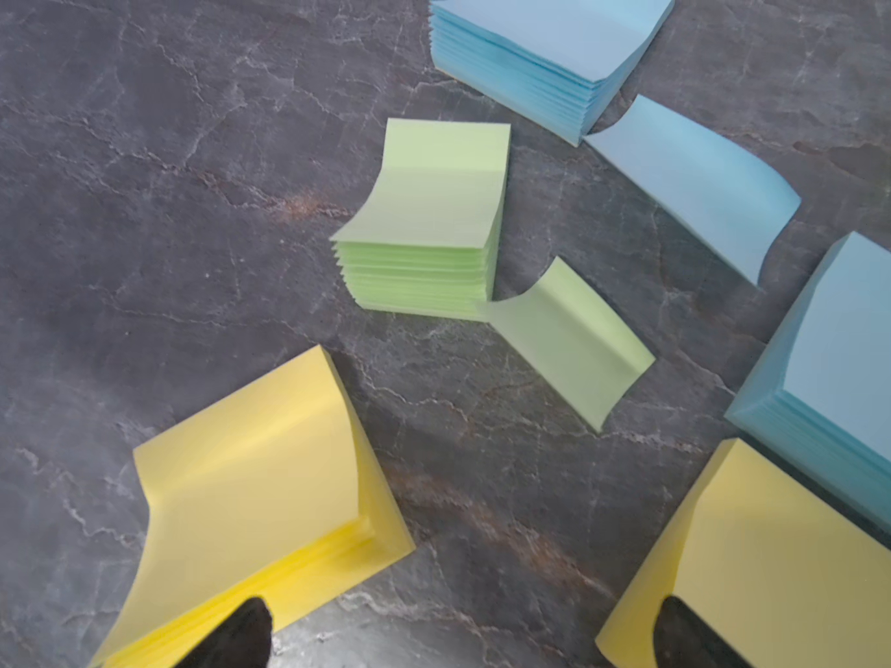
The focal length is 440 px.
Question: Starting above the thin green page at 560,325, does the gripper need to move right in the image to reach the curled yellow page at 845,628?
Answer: yes

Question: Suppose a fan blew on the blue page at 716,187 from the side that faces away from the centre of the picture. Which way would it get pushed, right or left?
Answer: left

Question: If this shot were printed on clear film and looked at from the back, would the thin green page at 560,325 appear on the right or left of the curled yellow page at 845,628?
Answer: right

